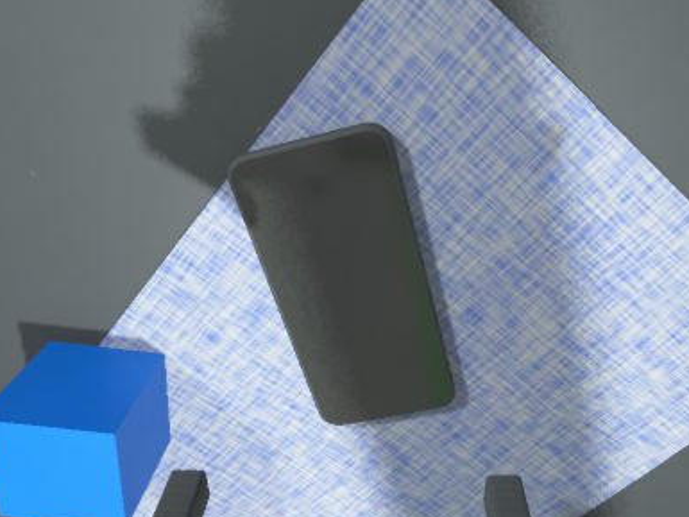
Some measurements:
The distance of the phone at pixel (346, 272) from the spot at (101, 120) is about 11.6 centimetres.
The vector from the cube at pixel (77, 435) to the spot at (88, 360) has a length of 4.7 centimetres.
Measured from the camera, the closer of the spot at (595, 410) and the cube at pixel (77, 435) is the cube at pixel (77, 435).
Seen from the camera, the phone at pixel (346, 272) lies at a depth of 25.3 centimetres.
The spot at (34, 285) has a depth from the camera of 28.3 centimetres.
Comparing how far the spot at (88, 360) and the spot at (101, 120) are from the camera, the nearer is the spot at (101, 120).
